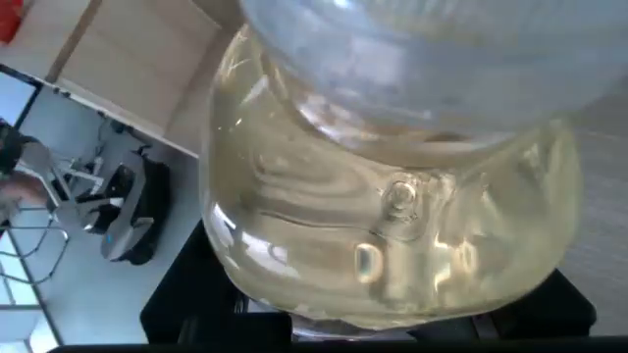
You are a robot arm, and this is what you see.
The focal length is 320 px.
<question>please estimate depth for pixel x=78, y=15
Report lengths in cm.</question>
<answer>61.1 centimeters from the camera.</answer>
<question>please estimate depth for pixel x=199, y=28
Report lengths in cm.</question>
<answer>78.9 centimeters from the camera.</answer>
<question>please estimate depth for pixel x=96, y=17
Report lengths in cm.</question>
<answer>63.6 centimeters from the camera.</answer>
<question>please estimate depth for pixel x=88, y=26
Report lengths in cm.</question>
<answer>63.1 centimeters from the camera.</answer>
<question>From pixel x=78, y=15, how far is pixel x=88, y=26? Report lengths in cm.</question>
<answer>Close to 2.5 centimeters.</answer>
